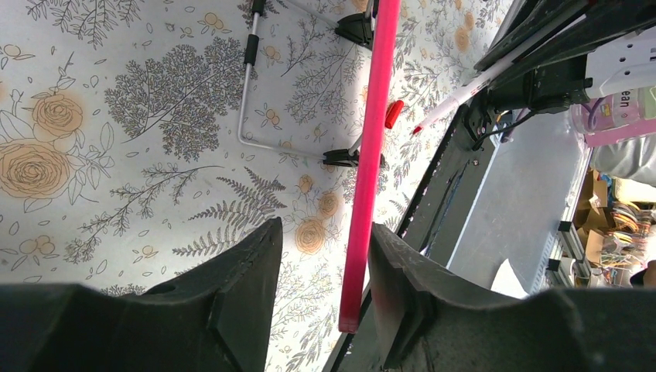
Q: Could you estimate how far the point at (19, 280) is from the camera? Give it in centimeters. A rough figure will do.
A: The camera is 22 cm from the point at (19, 280).
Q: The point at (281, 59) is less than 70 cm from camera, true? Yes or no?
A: Yes
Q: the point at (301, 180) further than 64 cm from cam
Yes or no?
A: No
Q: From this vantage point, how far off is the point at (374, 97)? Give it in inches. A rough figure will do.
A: It's 4 in away.
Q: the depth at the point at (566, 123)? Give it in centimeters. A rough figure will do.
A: Maybe 84 cm.
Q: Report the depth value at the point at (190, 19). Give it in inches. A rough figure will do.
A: It's 11 in away.
